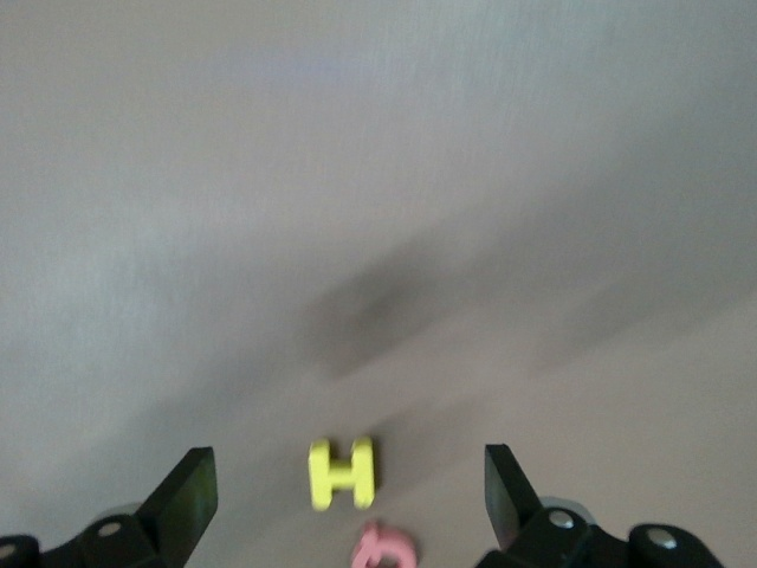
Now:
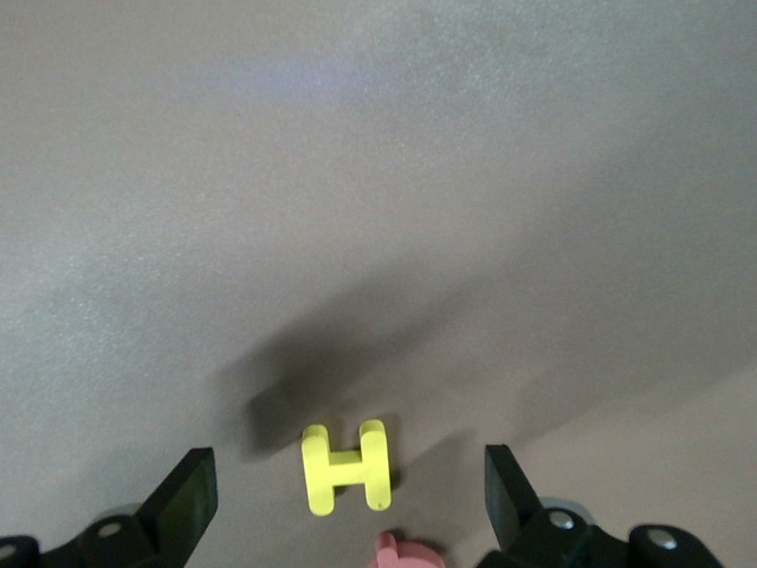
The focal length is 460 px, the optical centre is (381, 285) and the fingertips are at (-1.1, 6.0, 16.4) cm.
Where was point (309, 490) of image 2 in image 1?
[312, 485]
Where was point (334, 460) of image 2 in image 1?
[332, 465]
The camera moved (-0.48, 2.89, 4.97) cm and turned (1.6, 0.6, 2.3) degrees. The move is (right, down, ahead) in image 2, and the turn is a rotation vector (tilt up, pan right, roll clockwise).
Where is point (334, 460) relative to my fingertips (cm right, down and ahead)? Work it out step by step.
Same point in image 1: (332, 465)
Lens distortion: small
Without the rotation = (332, 465) rotated by (-1.6, -0.6, -2.3) degrees = (334, 482)
Shift in y = 482 - 460 = 22 px
Pixels from centre = 482 - 285 = 197 px
Depth = (focal length * move down - pixels from centre * move ahead) / shift = (460 * 2.89 - 197 * 4.97) / 22 = (1329.4 - 979.09) / 22 = 350.31 / 22 = 15.9 cm
Right of the camera = (x - centre x) * depth / focal length = (334 - 381) * 15.9 / 460 = -1.6 cm
Down from the camera = (y - centre y) * depth / focal length = (460 - 285) * 15.9 / 460 = 6.0 cm
From the fingertips = (right, down, depth) - fingertips = (-1.6, 6.0, 15.9) - (-1.1, 6.0, 16.4) = (-0.5, 0.0, -0.5) cm
If I closed now, would that point be between the fingertips? yes
